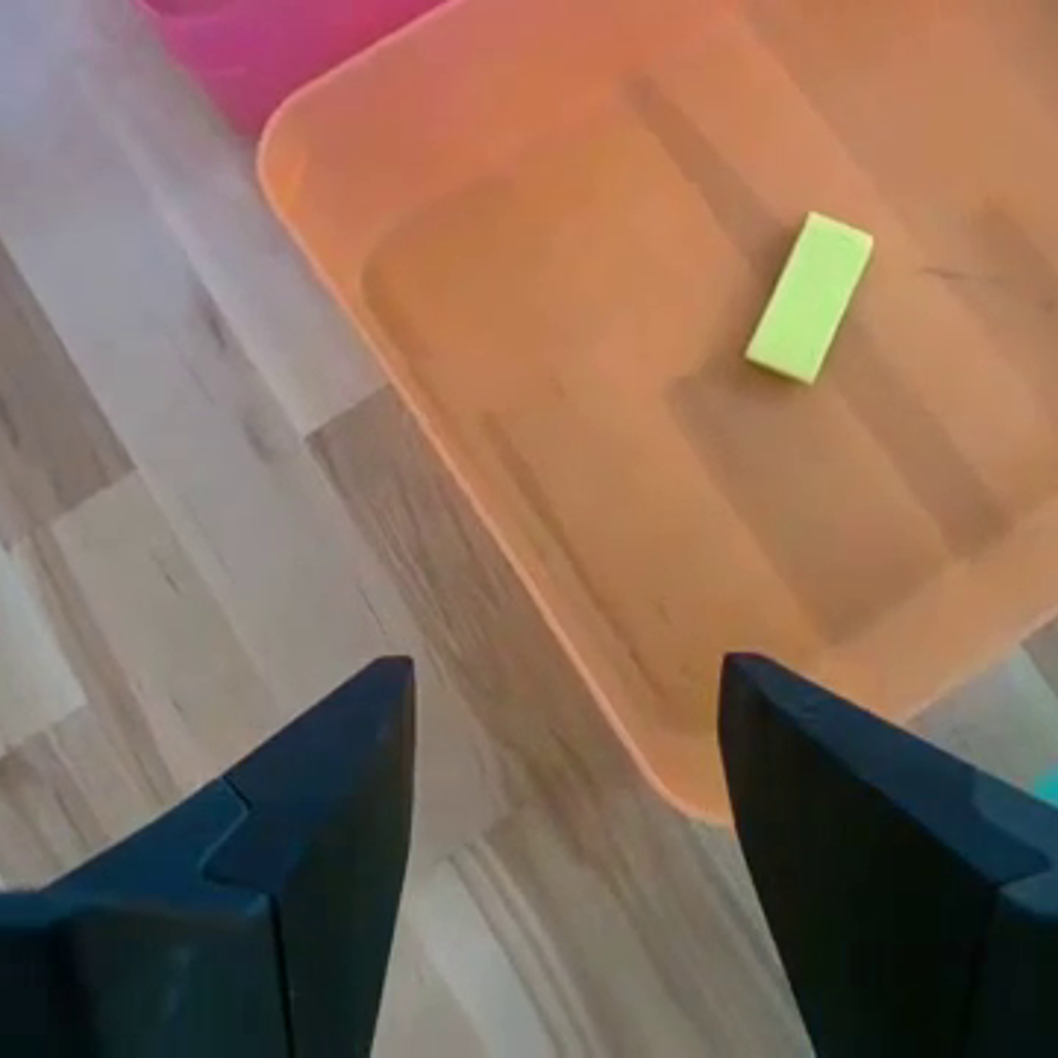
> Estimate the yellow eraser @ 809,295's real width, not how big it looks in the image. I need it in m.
That'd be about 0.020 m.
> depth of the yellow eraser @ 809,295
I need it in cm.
I'd estimate 26.3 cm.
